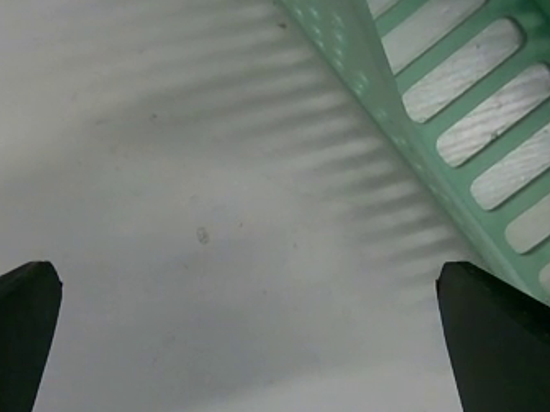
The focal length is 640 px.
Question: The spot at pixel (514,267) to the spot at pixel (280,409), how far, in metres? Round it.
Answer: 0.12

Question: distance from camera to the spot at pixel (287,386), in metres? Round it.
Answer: 0.29

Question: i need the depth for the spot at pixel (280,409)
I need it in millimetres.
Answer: 289

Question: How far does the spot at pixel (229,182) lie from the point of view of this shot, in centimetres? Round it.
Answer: 28

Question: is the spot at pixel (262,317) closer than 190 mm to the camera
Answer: Nope

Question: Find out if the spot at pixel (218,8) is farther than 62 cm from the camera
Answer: Nope

